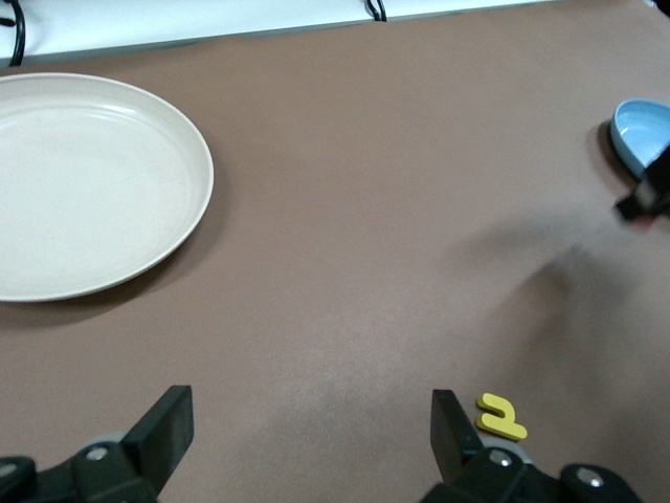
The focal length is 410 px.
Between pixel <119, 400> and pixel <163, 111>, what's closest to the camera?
Pixel <119, 400>.
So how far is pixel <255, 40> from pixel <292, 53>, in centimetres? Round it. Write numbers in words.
Four centimetres.
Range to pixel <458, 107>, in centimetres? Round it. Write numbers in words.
Forty-seven centimetres.
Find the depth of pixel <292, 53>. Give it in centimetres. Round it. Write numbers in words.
Forty-five centimetres.
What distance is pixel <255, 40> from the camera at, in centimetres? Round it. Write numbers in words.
Forty-five centimetres.
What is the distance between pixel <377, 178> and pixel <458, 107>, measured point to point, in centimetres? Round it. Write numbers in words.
Seventeen centimetres.
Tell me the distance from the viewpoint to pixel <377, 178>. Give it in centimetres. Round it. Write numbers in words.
Thirty-eight centimetres.
